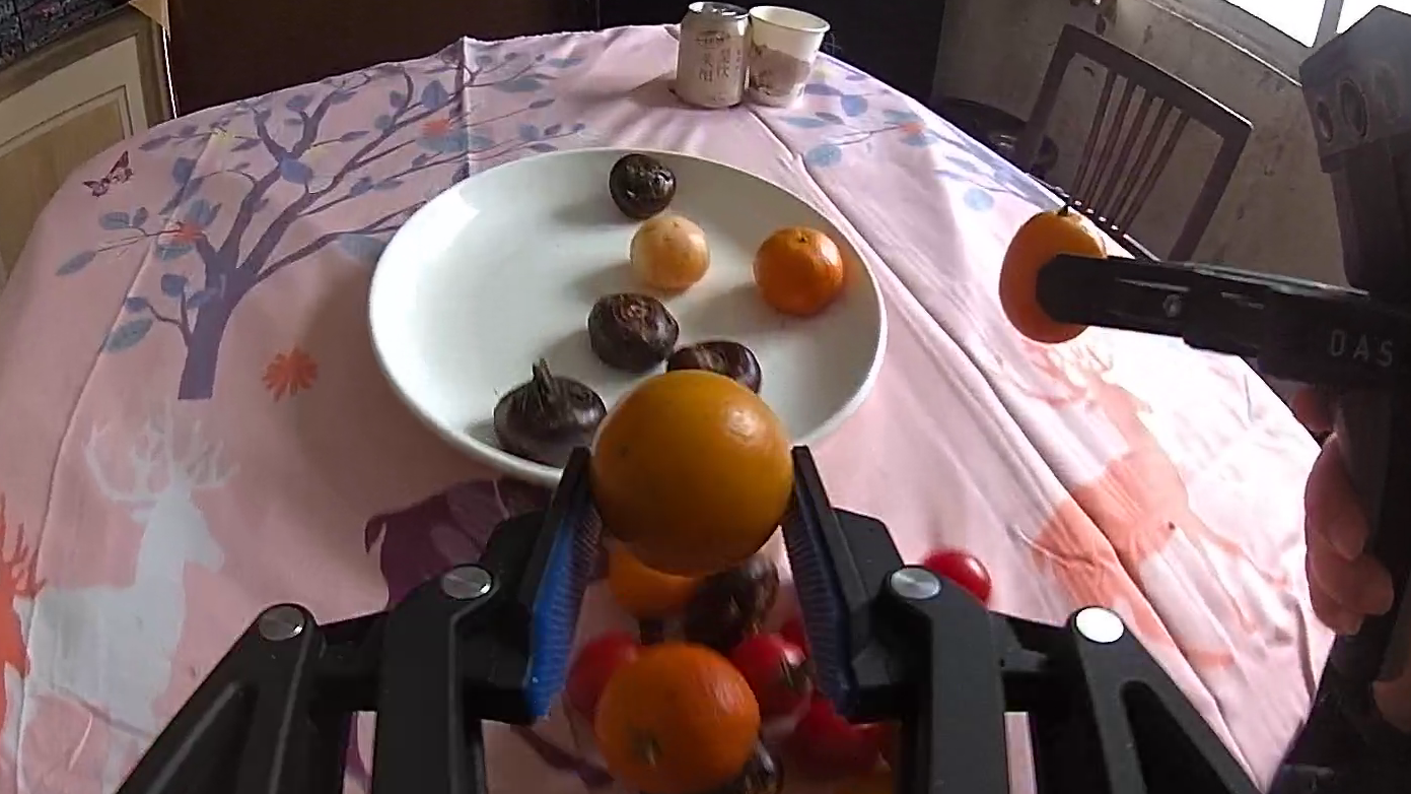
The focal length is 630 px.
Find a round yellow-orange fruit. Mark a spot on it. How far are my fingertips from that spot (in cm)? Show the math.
Where the fingertips would meet: pixel (686, 475), depth ≈ 13.1 cm
Round yellow-orange fruit: pixel (693, 471), depth ≈ 9.5 cm
Forward = object depth - fingertip depth = 9.5 - 13.1 = -3.6 cm
Right of the fingertips ≈ 0.1 cm
Down from the fingertips ≈ -1.0 cm
Total distance = sqrt(forward^2 + right^2 + down^2) = sqrt((-3.6)^2 + 0.1^2 + (-1.0)^2) = 3.7 cm
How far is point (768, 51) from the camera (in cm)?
53.0
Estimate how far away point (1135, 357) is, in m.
0.339
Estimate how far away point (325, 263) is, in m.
0.335
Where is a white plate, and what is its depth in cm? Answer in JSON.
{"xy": [453, 295], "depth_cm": 31.3}
